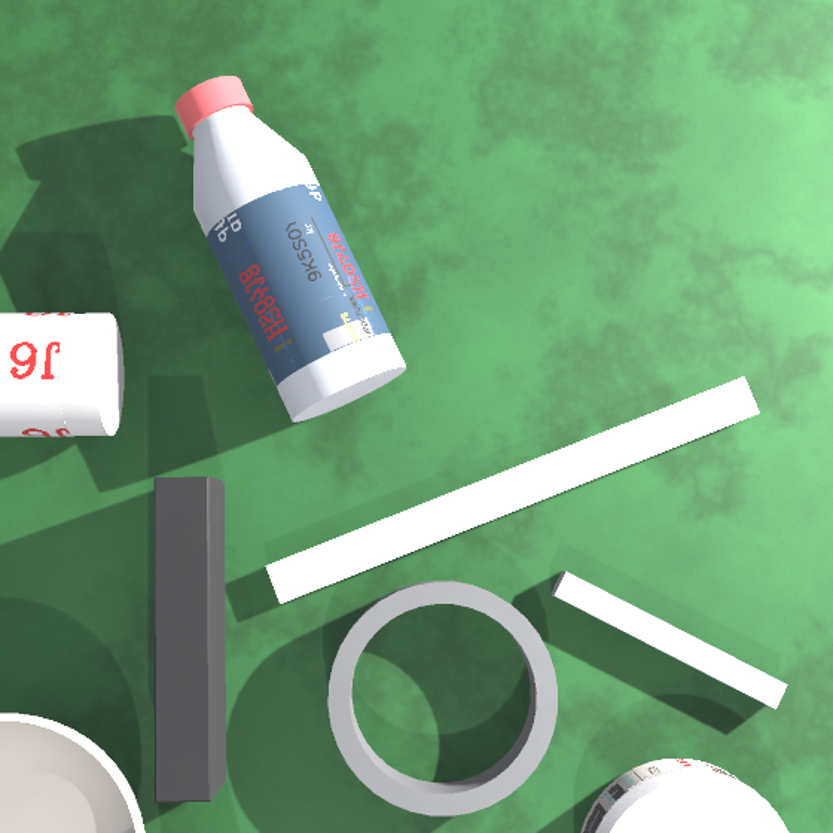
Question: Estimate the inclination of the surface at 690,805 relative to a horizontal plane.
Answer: 0 deg

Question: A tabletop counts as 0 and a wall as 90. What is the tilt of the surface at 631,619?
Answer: 0 deg

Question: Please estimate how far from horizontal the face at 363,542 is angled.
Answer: 0 deg

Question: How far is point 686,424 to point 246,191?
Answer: 20.8 centimeters

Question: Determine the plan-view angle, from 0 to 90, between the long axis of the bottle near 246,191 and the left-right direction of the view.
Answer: 65 deg

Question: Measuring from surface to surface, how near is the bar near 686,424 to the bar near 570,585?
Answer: 3.1 centimeters

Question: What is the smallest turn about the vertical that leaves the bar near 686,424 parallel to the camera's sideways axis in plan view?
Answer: 22 deg

